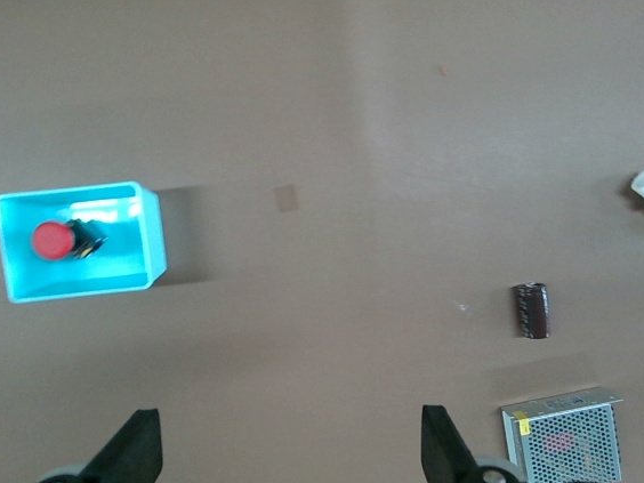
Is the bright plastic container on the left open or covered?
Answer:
It is open at the top.
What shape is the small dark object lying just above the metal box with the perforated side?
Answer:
A cylinder.
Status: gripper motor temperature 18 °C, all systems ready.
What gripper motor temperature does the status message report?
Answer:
The status message reports 18 °C.
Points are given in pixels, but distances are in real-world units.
How far does the point at (271,302) sit from the point at (296,389)?
Answer:
0.113 metres
is the point at (315,34) further away than 0.25 metres from cam
Yes or no?
Answer:
yes
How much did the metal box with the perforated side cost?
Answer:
I can't tell its cost from the photo.
What distance is the cyan box located at (154,241) from the camera at?
Answer:
0.476 metres
